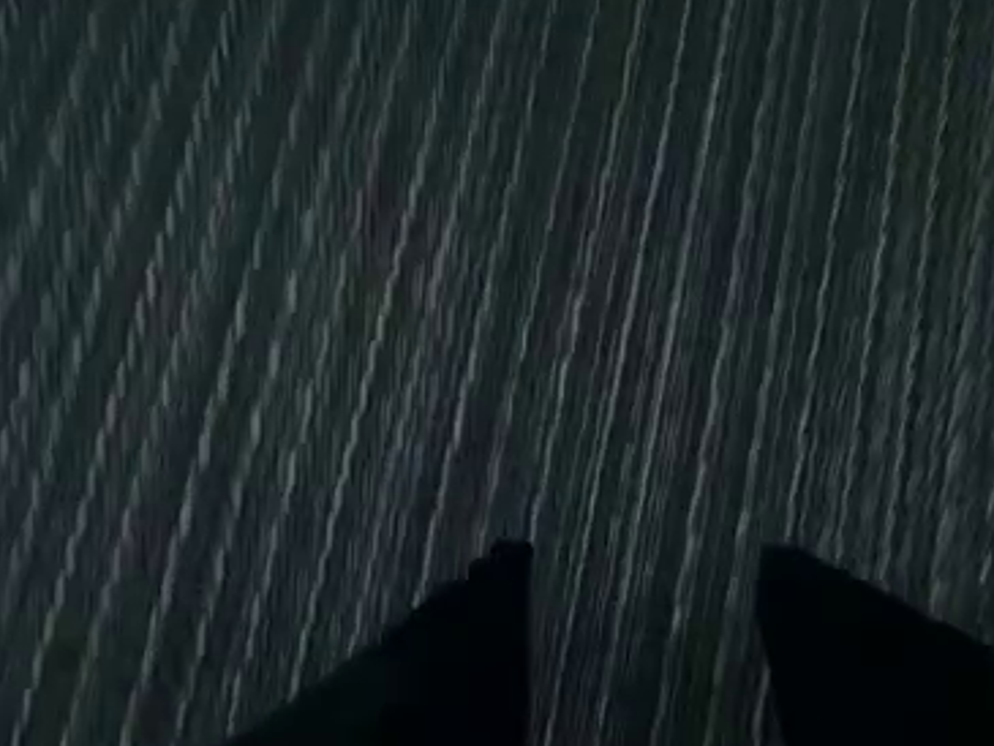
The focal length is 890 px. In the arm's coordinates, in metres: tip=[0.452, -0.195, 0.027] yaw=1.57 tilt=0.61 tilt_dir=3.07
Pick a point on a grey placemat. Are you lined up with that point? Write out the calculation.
Grey placemat: at (279, 257)
Where the gripper would land if lowered vertically: (627, 591)
Offset right in the image: about -0.054 m
Offset up in the image: about 0.051 m
Image right, in the arm's axes = (cos(yaw), sin(yaw)) = (cos(1.57), sin(1.57)) = (0.001, 1.000)
Image up, in the arm's axes = (-sin(yaw), cos(yaw)) = (-1.000, 0.001)
Move = offset right * image right + offset up * image up = -0.054 * (0.001, 1.000) + 0.051 * (-1.000, 0.001) = (-0.051, -0.054) m
Goal = tip + move = (0.452, -0.195) + (-0.051, -0.054) = (0.401, -0.249) m
Length of the move = sqrt((-0.051)^2 + (-0.054)^2) = 0.074 m
Lined up (within 0.02 m)? 0.074 >= 0.02, so no
